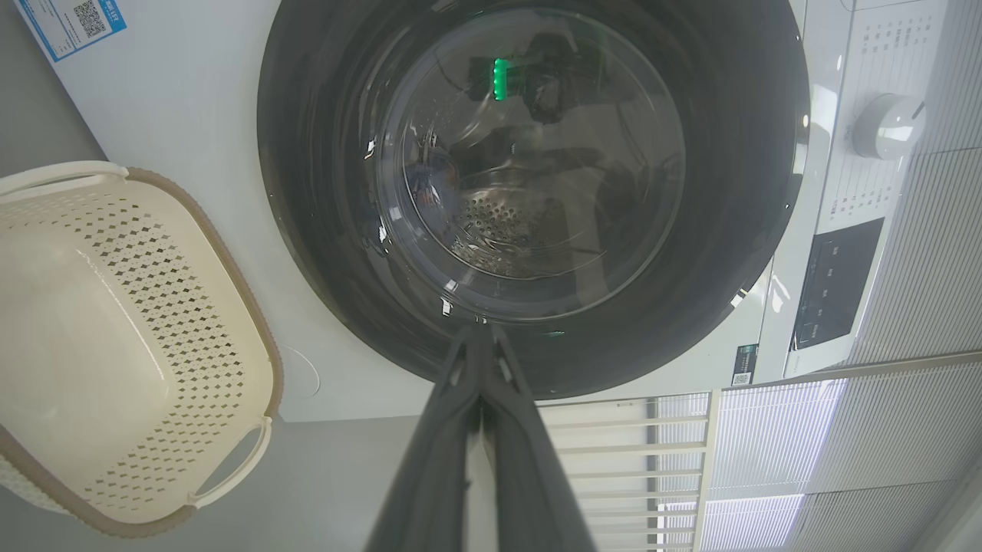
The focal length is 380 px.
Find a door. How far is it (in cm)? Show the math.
Position in the image: (729, 191)
Edge pixels: (269, 200), (786, 200)
Size in pixels = 786 - 269 = 517 px
Physical size ≈ 45.7 cm
Depth = focal length × physical size / size in pixels = 380 × 45.7 / 517 = 33.6 cm
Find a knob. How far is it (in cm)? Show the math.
Position in the image: (891, 127)
Edge pixels: (883, 159), (892, 94)
Size in pixels = √((892 - 883)² + (159 - 94)²) = 66 px
Physical size ≈ 5.4 cm
Depth = focal length × physical size / size in pixels = 380 × 5.4 / 66 = 31.1 cm
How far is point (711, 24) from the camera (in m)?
0.269
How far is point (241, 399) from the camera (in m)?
0.418
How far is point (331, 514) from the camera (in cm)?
67.3
